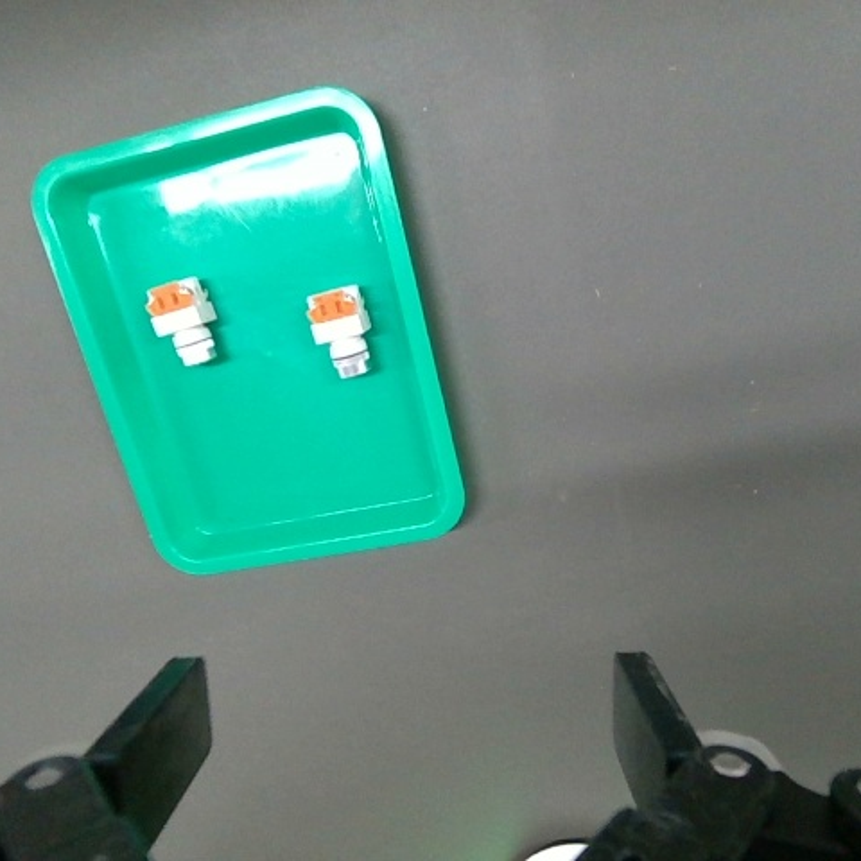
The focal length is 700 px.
### alignment move for the smooth green tray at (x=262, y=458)? Tell me briefly.
About 15.0 centimeters left and 1.0 centimeters up.

### With 20 centimeters more along my pointing direction, would I still be short of the smooth green tray?
yes

